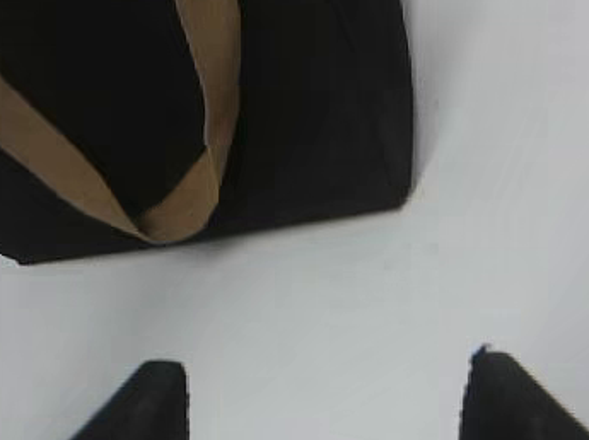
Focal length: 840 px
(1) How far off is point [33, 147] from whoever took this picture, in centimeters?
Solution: I'd say 41.8 centimeters.
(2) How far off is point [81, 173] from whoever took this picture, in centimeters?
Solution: I'd say 42.9 centimeters.
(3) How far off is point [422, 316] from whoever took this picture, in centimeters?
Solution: I'd say 44.6 centimeters.
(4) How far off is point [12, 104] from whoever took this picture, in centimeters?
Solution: I'd say 39.6 centimeters.
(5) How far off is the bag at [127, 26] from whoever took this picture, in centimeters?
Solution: I'd say 36.9 centimeters.
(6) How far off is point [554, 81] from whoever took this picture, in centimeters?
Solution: I'd say 46.9 centimeters.
